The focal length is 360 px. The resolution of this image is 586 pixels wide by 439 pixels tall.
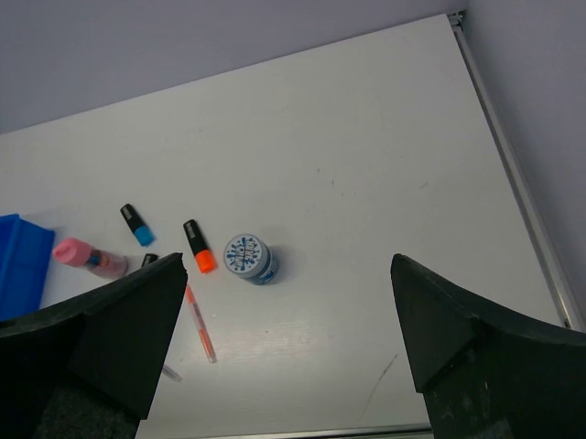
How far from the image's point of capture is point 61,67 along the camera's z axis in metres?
0.747

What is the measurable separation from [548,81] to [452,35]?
263 mm

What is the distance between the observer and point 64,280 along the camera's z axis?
0.679 meters

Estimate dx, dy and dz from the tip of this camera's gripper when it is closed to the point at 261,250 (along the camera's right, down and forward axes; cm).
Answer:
(-5.2, 2.9, 37.5)

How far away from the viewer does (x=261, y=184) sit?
2.134ft

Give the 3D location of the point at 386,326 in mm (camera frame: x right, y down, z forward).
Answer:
(121, 156, 507)

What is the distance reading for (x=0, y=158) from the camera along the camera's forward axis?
86.6 cm

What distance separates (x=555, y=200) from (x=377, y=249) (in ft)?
0.845

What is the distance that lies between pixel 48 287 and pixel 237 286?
1.296 ft

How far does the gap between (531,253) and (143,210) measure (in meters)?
0.661

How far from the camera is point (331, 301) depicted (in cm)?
54.0

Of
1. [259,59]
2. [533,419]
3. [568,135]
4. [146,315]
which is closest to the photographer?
[533,419]

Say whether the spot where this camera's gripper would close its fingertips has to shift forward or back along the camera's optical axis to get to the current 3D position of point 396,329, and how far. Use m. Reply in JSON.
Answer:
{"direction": "forward", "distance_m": 0.354}

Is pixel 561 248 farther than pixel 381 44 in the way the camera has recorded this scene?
No

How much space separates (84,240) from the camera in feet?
2.308

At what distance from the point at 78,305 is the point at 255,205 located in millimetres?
547

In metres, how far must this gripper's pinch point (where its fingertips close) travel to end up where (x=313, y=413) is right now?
0.423

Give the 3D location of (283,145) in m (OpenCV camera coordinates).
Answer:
(-0.033, -0.133, 0.670)

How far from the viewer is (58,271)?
691 mm

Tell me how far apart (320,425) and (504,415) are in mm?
478

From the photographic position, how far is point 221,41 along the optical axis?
2.385 feet

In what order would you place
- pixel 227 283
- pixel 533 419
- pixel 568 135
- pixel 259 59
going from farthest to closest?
pixel 259 59 > pixel 227 283 > pixel 568 135 > pixel 533 419

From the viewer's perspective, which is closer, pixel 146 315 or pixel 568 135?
pixel 146 315

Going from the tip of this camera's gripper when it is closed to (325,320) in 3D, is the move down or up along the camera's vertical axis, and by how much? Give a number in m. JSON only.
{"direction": "down", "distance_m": 0.134}

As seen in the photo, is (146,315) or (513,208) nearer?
(146,315)

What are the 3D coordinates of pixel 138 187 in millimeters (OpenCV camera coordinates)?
(-326, -58, 719)

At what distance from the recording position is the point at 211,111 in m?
0.750
